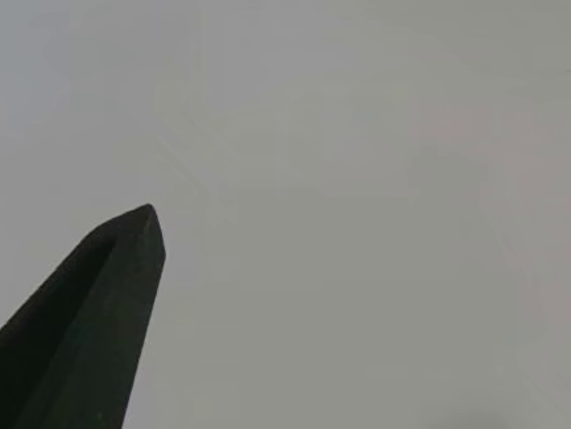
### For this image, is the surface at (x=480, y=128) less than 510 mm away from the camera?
yes

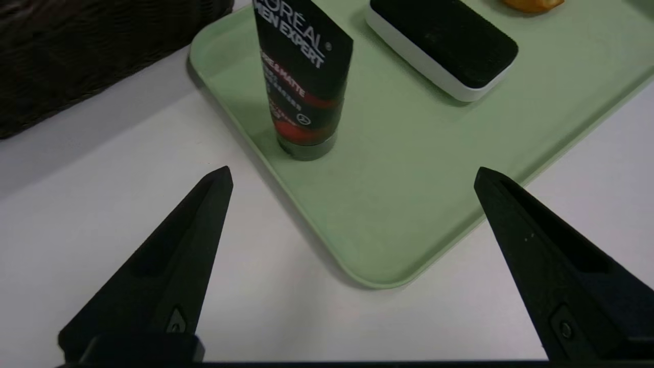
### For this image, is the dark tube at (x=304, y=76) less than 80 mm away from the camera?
no

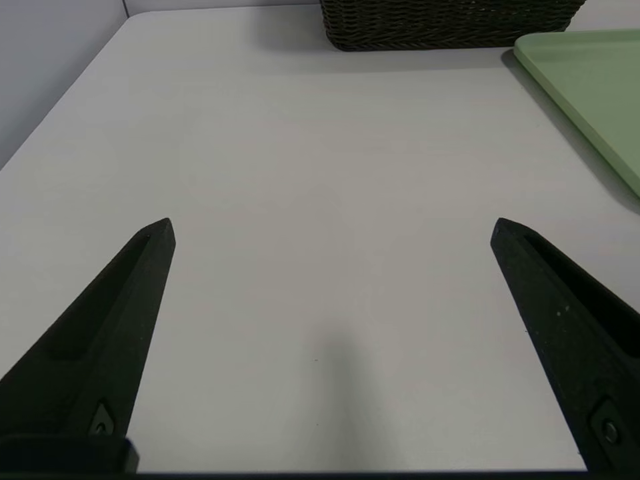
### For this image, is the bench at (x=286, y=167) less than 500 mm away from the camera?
yes

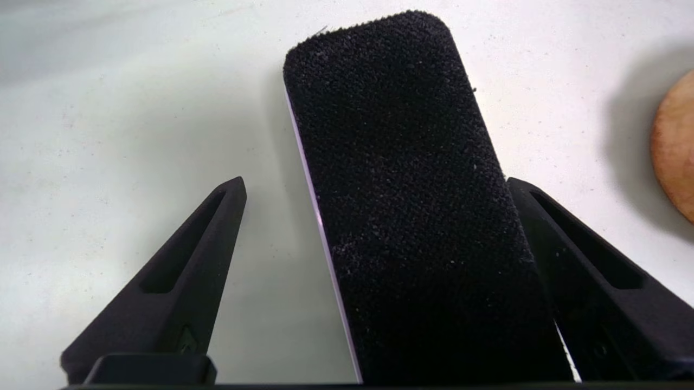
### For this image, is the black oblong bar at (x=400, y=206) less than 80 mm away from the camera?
no

